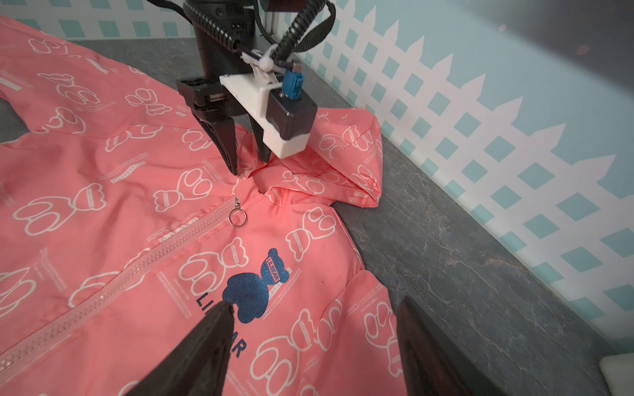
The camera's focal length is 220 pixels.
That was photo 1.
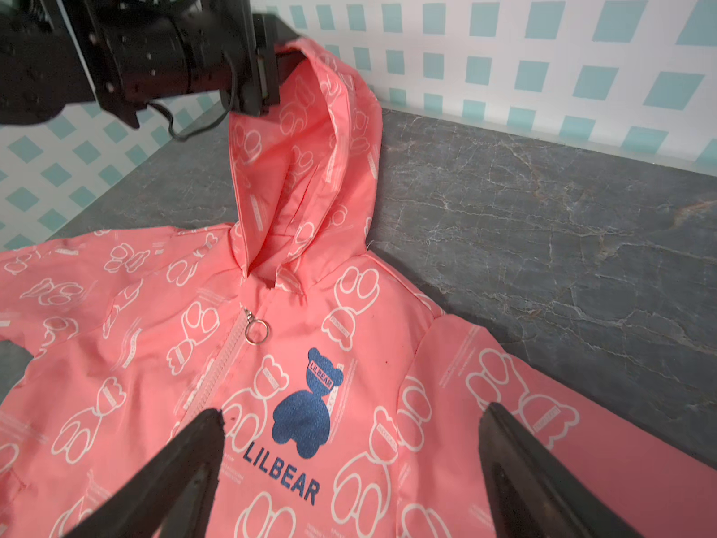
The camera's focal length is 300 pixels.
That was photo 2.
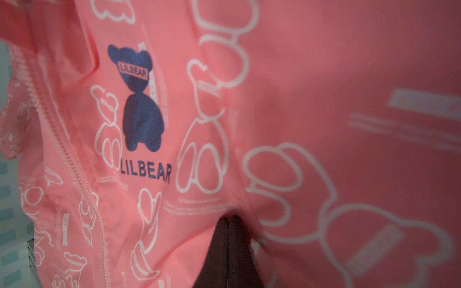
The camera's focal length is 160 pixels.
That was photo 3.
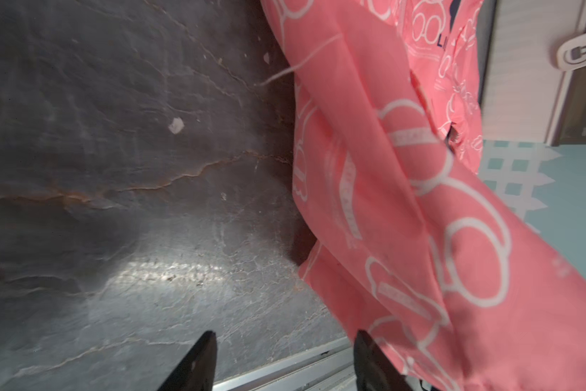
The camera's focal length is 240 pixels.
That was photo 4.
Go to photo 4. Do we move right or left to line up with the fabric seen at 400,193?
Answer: Right.
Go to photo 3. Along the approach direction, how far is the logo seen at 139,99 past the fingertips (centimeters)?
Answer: About 4.1 cm.
